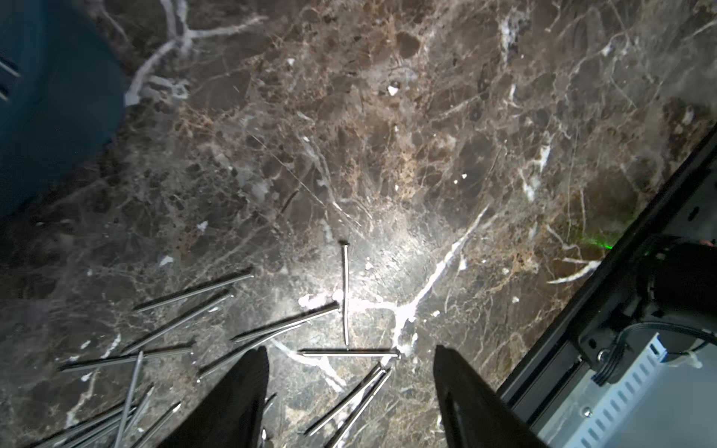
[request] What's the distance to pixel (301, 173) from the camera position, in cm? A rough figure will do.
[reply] 16 cm
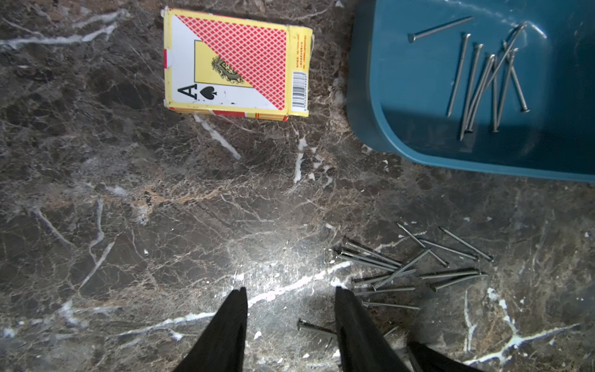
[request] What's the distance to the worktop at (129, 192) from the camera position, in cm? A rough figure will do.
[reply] 17 cm
